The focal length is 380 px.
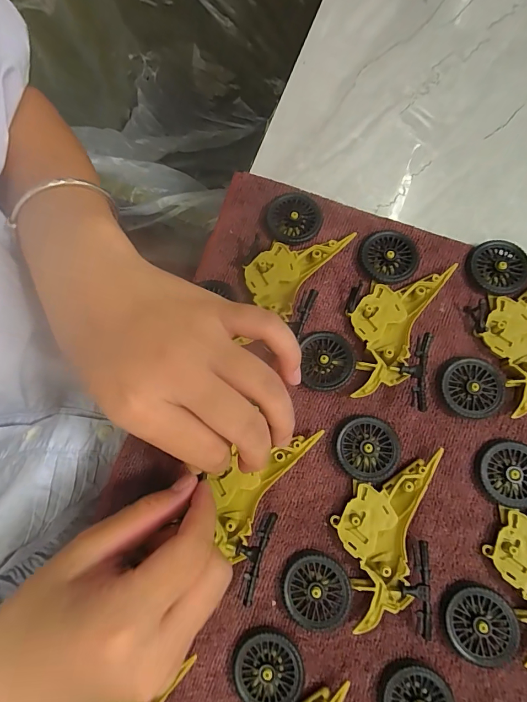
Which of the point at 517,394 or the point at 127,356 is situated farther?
the point at 517,394

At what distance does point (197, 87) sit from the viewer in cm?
70.4

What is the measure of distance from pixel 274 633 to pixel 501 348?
0.213 m

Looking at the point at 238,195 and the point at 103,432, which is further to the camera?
the point at 103,432

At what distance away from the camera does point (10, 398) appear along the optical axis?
0.197 metres

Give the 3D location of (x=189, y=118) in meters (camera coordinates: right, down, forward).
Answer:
(-0.141, -0.447, 0.738)

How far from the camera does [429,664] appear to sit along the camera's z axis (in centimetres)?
20.9

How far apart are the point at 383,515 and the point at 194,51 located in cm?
78.1

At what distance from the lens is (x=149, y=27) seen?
0.651 meters

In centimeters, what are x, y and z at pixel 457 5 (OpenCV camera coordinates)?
(15.3, -27.1, 30.2)

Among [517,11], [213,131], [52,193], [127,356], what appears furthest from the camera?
[213,131]

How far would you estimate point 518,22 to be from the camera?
11.90 inches

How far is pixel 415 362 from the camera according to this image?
0.761ft

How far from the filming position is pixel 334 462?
23.4cm

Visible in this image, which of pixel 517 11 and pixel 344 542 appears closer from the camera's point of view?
pixel 344 542

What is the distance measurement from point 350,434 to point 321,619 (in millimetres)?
100

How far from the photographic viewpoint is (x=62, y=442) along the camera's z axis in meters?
0.269

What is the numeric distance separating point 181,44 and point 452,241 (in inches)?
26.16

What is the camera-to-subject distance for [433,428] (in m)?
0.236

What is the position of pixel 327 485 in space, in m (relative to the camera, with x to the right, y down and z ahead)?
(0.038, 0.081, 0.232)

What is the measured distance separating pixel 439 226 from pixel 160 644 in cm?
28.2

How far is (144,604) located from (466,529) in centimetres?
18.3

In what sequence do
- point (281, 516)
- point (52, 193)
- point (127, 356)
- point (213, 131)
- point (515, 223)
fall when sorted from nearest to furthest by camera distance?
point (127, 356), point (52, 193), point (281, 516), point (515, 223), point (213, 131)
